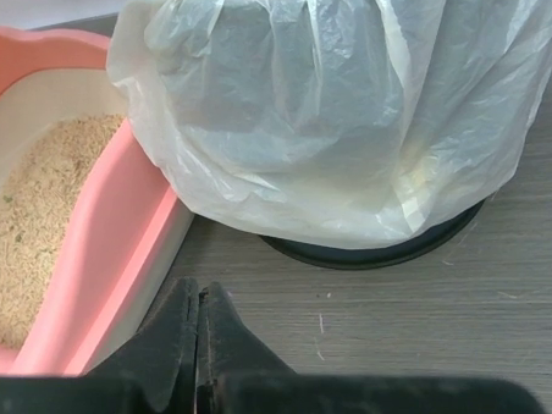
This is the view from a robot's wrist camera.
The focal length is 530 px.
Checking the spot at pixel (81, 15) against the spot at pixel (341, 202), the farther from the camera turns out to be the spot at pixel (81, 15).
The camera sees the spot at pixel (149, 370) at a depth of 8.1 centimetres.
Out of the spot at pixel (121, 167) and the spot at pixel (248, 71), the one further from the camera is the spot at pixel (121, 167).
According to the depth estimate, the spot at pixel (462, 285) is 42.6 centimetres from the camera.
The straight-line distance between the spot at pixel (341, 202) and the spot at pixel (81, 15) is 60.5 centimetres.
